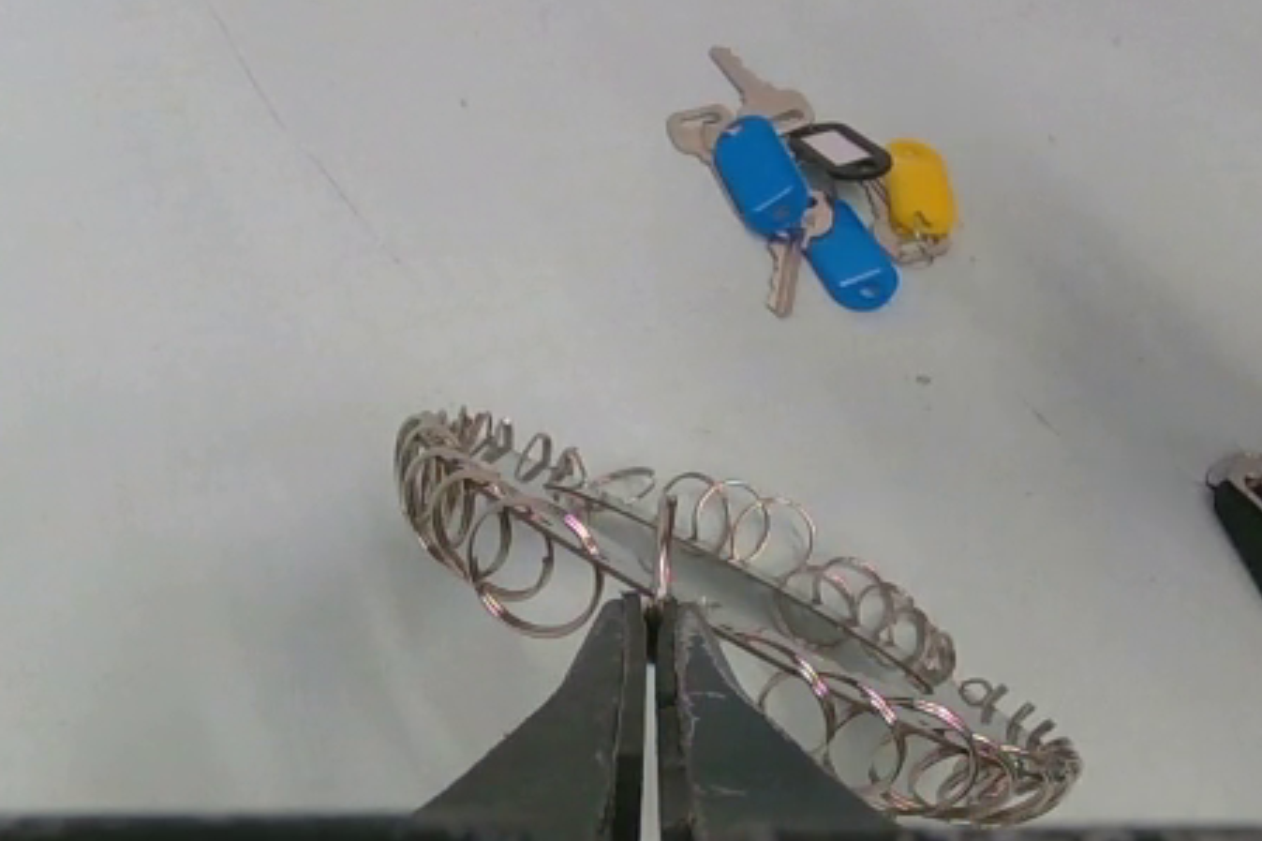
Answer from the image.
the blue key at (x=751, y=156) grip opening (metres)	0.023
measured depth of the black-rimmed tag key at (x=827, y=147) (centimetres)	37.1
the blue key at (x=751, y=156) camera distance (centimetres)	35.9
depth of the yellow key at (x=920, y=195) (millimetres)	363
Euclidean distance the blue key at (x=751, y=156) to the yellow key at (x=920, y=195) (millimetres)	58
